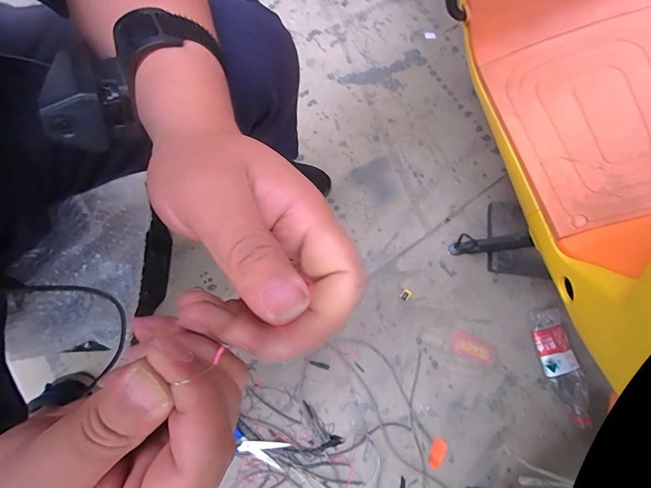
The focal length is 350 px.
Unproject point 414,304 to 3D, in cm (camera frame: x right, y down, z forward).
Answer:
(18.5, 12.5, 73.1)

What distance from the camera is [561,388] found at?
0.68 meters

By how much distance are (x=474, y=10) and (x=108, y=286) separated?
0.70 meters

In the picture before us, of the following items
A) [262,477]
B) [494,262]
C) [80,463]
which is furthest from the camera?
[494,262]

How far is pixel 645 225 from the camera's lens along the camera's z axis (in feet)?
1.64

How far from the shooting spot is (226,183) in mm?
132

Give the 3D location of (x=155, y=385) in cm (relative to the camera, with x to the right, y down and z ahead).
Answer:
(-5.5, 4.6, 11.4)

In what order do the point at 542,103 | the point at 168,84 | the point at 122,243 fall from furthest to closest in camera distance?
the point at 542,103 → the point at 122,243 → the point at 168,84

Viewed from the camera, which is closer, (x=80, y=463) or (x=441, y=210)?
(x=80, y=463)

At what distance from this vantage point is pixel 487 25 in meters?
0.58

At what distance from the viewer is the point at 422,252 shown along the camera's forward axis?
0.76 meters

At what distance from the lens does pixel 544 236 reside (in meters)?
0.56

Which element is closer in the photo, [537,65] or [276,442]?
[537,65]

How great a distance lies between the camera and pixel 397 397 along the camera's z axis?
2.244 feet

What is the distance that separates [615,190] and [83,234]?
76.3 cm

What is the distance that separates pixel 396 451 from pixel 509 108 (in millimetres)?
645

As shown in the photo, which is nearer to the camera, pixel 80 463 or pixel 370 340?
pixel 80 463

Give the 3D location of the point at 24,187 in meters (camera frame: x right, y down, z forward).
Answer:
(-0.298, -0.056, 0.350)

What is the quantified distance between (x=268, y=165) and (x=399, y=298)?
63.5 cm

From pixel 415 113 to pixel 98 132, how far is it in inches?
30.61

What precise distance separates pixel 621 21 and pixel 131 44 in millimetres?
738

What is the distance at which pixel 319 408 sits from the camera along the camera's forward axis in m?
0.67

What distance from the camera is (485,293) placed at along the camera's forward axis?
2.452ft
